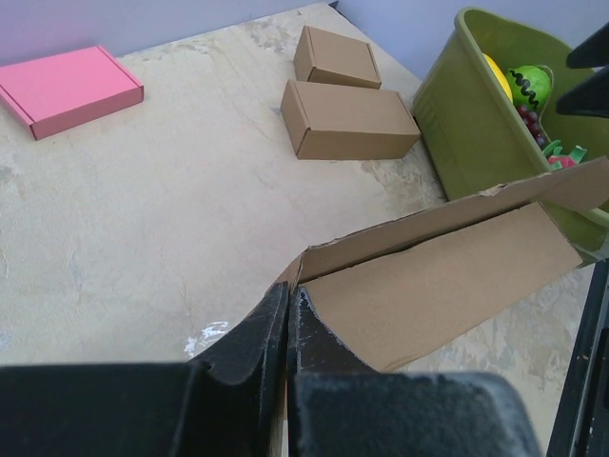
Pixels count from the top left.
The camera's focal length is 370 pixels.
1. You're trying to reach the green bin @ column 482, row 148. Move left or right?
Easy: right.
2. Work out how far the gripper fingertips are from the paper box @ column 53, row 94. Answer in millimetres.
About 395 mm straight-line.
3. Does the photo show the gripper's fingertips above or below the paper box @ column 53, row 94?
In the photo, the gripper's fingertips are below the paper box @ column 53, row 94.
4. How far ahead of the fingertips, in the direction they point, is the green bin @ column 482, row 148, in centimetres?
Roughly 30.6 cm ahead of the tips.
